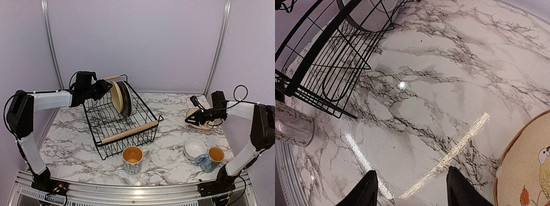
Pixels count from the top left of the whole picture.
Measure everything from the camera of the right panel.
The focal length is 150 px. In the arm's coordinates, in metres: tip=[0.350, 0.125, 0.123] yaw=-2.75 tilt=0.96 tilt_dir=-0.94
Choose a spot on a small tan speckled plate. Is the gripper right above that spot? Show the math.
Small tan speckled plate: pixel (528, 172)
Where the gripper would land: (437, 171)
Offset right in the picture ≈ 0.129 m
Offset up in the picture ≈ -0.020 m
Picture right, in the arm's axes = (cos(yaw), sin(yaw)) = (cos(-2.75), sin(-2.75)) = (-0.924, -0.382)
Picture up, in the arm's axes = (-sin(yaw), cos(yaw)) = (0.382, -0.924)
Move = offset right * picture right + offset up * picture up = 0.129 * (-0.924, -0.382) + (-0.020) * (0.382, -0.924) = (-0.127, -0.031) m
Target = tip + move = (0.350, 0.125) + (-0.127, -0.031) = (0.223, 0.094) m
Length of the move = sqrt((-0.127)^2 + (-0.031)^2) = 0.131 m
Lined up (within 0.02 m)? 0.131 >= 0.02, so no
